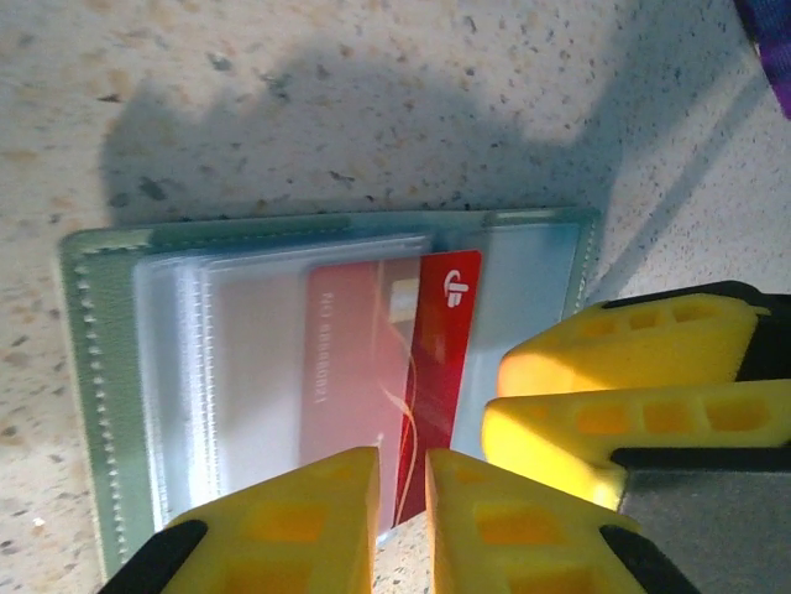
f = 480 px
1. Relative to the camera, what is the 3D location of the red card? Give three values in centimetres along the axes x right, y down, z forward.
(1.2, 1.8, 13.6)
